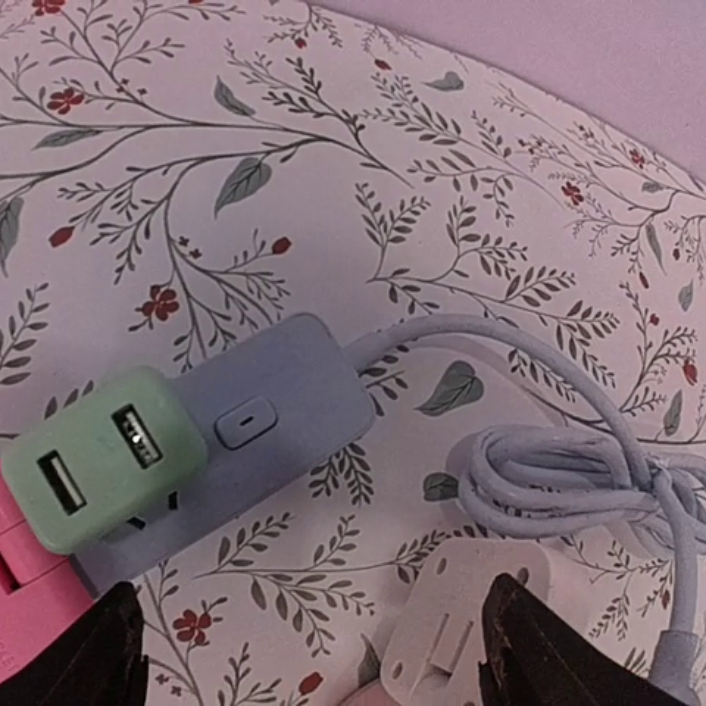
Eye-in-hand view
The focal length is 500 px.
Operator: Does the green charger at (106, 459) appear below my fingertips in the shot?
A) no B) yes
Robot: A
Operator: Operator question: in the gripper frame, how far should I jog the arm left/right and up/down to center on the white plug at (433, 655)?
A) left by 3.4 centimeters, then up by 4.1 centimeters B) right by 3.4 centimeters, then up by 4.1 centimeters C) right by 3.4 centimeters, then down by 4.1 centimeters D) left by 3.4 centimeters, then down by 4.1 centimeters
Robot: C
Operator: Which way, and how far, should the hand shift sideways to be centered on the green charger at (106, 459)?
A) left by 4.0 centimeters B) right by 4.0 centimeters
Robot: A
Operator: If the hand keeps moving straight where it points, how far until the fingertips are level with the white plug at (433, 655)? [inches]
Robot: 0.4 inches
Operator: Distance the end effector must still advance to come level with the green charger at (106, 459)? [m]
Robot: 0.011 meters
